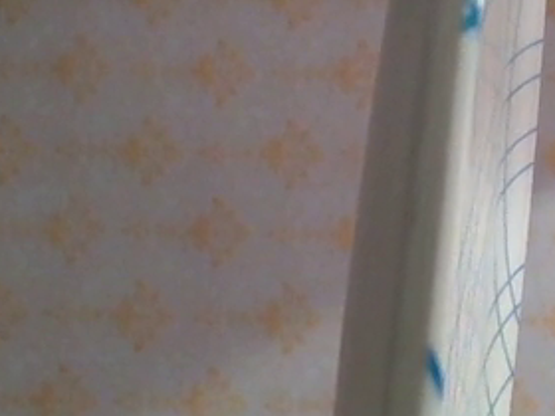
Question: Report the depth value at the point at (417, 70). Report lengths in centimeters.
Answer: 6.7 centimeters.

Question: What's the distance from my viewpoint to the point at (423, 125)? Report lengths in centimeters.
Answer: 6.5 centimeters.

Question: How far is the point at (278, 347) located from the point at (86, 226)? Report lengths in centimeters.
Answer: 19.3 centimeters.

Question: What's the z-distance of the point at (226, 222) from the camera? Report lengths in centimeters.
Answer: 67.3 centimeters.

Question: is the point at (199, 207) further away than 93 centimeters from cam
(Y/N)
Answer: N.

